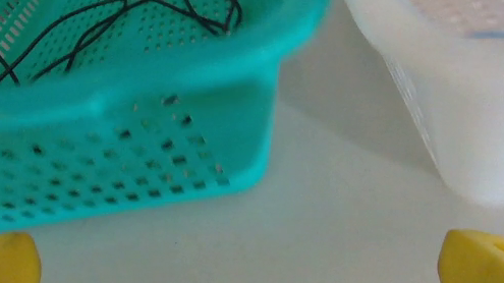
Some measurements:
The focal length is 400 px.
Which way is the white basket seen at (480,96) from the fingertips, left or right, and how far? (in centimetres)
4.5 centimetres to the right

